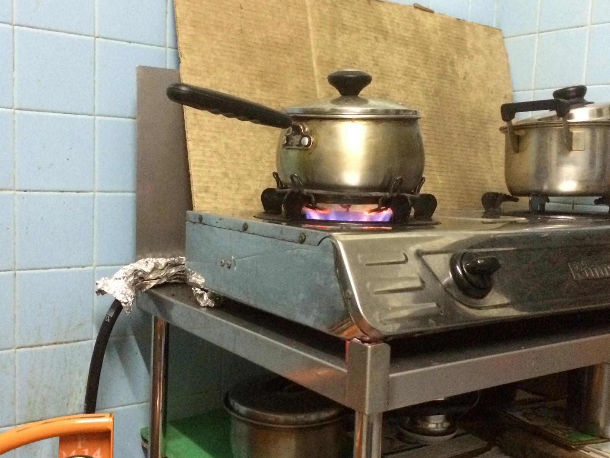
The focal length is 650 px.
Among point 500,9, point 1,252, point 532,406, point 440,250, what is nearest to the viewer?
point 440,250

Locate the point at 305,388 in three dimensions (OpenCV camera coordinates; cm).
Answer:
(0, 27, 108)

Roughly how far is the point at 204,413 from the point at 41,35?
0.75 m

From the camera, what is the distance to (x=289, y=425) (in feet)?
3.16

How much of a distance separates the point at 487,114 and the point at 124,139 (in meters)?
0.85

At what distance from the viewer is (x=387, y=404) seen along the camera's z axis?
0.65m

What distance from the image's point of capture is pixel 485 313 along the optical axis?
717mm

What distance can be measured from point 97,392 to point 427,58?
983mm

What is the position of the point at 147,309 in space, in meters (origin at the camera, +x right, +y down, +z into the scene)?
(-0.25, 0.13, 1.05)

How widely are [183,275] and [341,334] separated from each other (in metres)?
0.50

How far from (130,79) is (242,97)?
0.20 metres

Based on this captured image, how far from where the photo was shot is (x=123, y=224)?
3.79ft

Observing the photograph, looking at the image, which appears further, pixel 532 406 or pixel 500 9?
pixel 500 9

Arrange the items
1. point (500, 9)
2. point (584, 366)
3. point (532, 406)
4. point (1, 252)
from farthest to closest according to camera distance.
point (500, 9) → point (532, 406) → point (1, 252) → point (584, 366)

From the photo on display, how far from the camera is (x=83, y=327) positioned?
1.13 meters

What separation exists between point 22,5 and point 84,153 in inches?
9.7

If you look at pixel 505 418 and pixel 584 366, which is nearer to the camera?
pixel 584 366

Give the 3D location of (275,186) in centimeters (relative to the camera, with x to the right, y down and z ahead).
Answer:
(-6, -8, 121)

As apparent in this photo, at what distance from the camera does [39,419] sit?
110 cm

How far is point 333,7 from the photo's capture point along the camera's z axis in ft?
4.40

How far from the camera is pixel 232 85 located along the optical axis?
118 cm

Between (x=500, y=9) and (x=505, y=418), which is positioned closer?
(x=505, y=418)

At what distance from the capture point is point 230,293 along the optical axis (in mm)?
865
